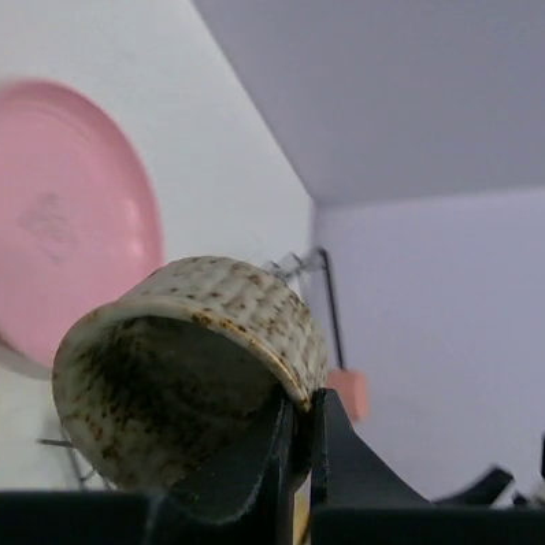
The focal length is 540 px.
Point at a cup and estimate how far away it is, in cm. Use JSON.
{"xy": [163, 373], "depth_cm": 17.0}
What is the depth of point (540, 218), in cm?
92.7
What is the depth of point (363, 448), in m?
0.098
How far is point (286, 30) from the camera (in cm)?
63.4
